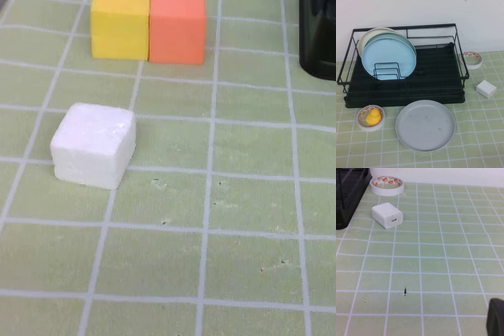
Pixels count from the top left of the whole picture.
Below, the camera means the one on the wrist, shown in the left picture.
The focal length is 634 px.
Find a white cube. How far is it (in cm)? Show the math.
Location: (94, 142)
Endpoints: (52, 137), (133, 152)
Size in pixels = sqrt((133 - 52)**2 + (152 - 137)**2) = 82 px
Real size ~ 4.5 cm
Distance = focal length * real size / size in pixels = 634 * 4.5 / 82 = 34.8 cm
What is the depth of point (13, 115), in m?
0.384
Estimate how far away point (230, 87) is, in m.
0.432
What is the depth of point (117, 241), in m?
0.321
